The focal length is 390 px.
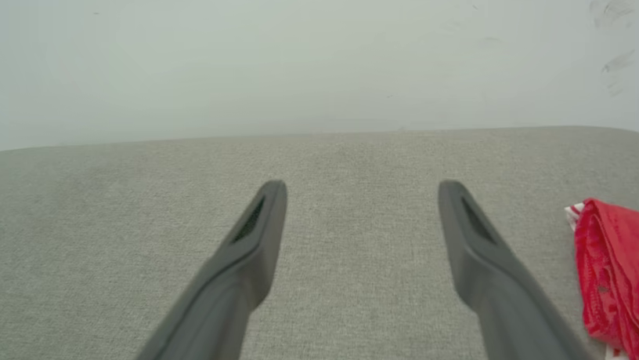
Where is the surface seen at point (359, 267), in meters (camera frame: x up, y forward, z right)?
(-0.069, 0.304, 0.032)

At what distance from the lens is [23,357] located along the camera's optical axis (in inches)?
11.40

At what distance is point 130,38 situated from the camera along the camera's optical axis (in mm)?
682

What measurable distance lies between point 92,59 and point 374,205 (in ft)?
2.067

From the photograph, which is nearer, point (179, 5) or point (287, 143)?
point (287, 143)

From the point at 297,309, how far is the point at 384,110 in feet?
1.536

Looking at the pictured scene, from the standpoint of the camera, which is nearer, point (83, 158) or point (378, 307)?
point (378, 307)

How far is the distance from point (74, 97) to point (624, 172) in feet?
2.959

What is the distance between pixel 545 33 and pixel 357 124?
340 mm

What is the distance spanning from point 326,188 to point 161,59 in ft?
1.528

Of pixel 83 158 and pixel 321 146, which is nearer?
pixel 321 146

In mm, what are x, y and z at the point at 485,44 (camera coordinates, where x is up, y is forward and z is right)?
(218, 582, 266)

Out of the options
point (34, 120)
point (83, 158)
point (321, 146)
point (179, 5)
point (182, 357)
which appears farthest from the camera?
point (34, 120)

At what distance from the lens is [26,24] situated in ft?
2.312

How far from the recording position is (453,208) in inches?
3.66

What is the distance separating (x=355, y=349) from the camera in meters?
0.252

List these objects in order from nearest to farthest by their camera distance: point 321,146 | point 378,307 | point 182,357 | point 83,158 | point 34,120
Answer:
point 182,357 < point 378,307 < point 321,146 < point 83,158 < point 34,120

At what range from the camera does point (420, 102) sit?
0.655 metres

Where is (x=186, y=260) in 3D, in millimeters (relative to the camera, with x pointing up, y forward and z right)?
(-68, 342, -113)

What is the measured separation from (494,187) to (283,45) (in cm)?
42.9

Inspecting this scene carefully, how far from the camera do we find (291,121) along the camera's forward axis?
2.348ft

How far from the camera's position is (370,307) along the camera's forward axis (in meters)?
0.274

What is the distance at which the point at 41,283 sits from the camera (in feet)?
1.138
